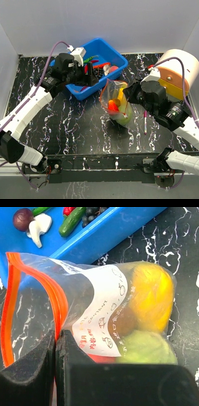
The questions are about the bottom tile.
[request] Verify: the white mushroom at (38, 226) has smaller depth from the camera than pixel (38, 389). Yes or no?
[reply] No.
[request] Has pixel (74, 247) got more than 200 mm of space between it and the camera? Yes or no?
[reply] Yes.
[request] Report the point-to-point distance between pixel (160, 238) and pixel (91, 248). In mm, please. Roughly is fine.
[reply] ~140 mm
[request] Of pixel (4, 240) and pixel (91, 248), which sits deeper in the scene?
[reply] Looks like pixel (4, 240).
